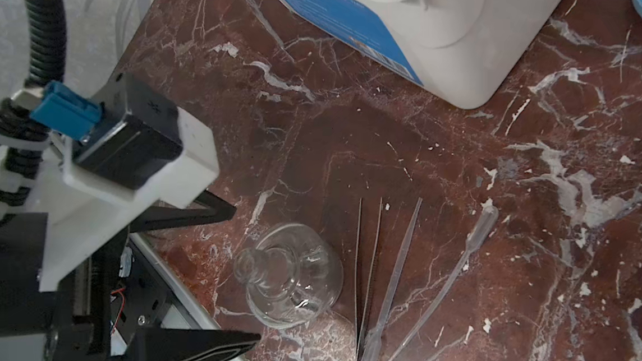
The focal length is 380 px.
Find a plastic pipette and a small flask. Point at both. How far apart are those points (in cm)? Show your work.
Plastic pipette: pixel (488, 218), depth ≈ 28.4 cm
Small flask: pixel (290, 272), depth ≈ 28.4 cm
Offset across the image ≈ 15.3 cm
Depth offset = 28.4 − 28.4 = 0.0 cm
Straight-line distance = √(offset across the image² + depth offset²) = √(15.3² + 0.0²) = 15.3 cm
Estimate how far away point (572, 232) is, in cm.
26.1
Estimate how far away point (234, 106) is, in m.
0.443
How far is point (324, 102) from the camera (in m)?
0.386
